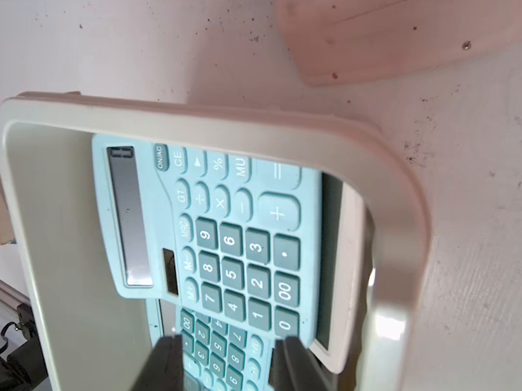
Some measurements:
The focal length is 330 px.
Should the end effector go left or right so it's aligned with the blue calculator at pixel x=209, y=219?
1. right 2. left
2

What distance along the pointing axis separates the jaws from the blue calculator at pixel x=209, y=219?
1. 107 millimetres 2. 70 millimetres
1

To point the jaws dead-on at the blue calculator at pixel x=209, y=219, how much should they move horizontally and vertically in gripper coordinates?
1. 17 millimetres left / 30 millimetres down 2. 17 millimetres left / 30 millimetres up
1

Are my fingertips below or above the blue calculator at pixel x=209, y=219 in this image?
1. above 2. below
2

